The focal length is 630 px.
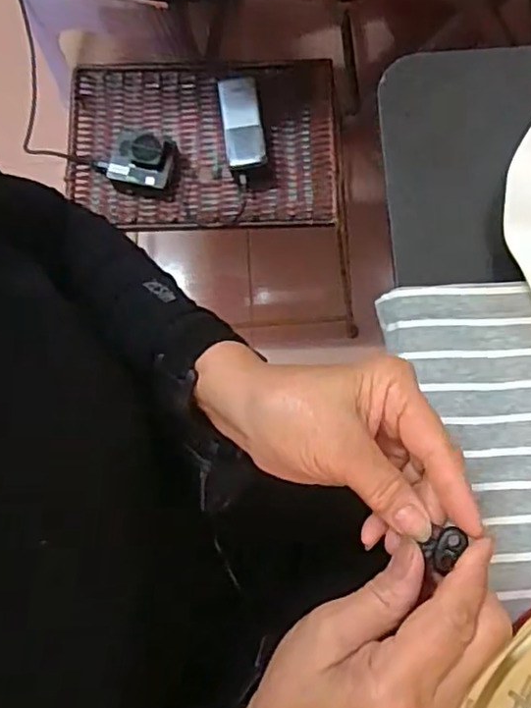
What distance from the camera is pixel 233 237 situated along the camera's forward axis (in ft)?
2.90

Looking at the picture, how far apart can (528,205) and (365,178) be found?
3.018 feet

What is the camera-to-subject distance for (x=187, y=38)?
103.6 cm

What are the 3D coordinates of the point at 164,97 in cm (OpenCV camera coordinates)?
(-13.7, -36.9, 91.2)

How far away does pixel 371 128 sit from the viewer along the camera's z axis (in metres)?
1.21

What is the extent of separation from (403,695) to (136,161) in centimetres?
74.6

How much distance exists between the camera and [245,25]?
50.54 inches

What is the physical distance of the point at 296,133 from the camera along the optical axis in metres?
0.86

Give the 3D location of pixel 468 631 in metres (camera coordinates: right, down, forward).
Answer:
(0.087, 0.116, 0.262)

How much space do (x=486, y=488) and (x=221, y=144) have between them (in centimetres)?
66.6

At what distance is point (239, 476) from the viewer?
1.188 feet

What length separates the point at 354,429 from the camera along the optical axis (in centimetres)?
28.8

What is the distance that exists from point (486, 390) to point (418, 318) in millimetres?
59

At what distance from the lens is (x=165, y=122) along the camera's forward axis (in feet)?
3.01

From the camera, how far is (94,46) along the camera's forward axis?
42.10 inches

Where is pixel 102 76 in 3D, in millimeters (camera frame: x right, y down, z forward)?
(-225, -402, 928)
